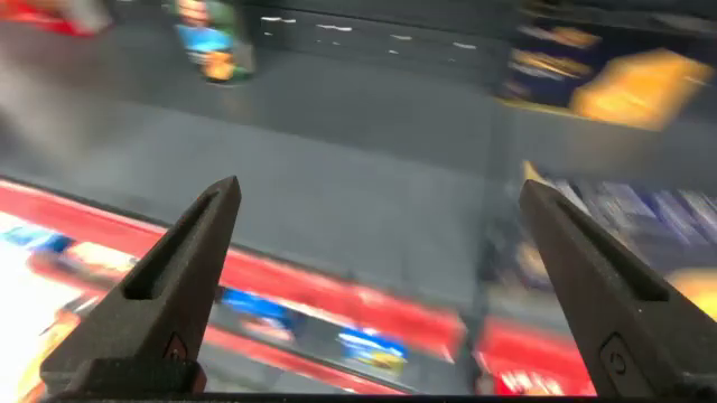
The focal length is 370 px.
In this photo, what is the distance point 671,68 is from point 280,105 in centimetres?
39.4

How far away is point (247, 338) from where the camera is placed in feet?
2.103

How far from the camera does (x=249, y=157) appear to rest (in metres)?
0.375

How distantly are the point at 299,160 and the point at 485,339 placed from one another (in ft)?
0.757

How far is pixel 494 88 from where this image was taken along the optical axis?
428 millimetres

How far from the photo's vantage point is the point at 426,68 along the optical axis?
1.479ft

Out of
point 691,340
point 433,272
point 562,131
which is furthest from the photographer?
point 562,131

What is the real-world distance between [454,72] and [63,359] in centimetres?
45.5

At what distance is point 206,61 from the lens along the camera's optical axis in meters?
0.434

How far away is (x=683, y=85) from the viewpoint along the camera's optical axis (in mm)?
363

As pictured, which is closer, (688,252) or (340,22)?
(688,252)

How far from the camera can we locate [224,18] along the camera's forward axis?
0.410 meters

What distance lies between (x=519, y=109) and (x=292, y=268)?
29.8 cm

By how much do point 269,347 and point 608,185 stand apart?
1.818 feet

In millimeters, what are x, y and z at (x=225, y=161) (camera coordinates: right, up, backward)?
(-132, 38, -373)

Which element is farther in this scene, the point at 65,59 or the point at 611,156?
the point at 65,59

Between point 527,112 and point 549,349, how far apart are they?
25.1 centimetres

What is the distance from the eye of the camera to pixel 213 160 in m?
0.375

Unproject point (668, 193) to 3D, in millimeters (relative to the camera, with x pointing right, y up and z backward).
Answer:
(288, 6, -339)

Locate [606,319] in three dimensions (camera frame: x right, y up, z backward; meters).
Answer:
(0.055, -0.027, -0.081)

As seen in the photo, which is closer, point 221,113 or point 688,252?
point 688,252

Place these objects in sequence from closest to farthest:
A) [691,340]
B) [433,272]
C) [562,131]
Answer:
[691,340] → [433,272] → [562,131]

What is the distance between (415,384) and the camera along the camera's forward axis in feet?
1.989
